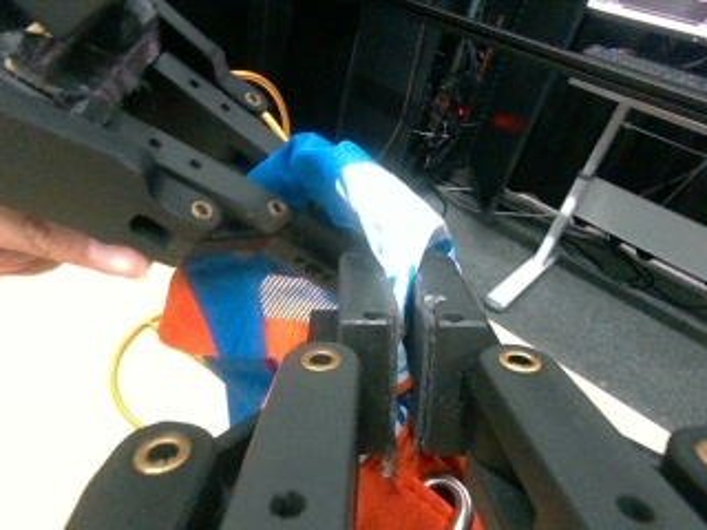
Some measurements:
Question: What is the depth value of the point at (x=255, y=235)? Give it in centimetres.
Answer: Depth: 12.8 centimetres.

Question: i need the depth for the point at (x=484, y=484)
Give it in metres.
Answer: It's 0.071 metres away.

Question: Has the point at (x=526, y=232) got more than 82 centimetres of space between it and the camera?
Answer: yes

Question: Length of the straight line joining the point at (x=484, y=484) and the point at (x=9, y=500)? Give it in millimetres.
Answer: I get 363 millimetres.

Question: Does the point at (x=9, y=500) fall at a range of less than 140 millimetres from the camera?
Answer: no

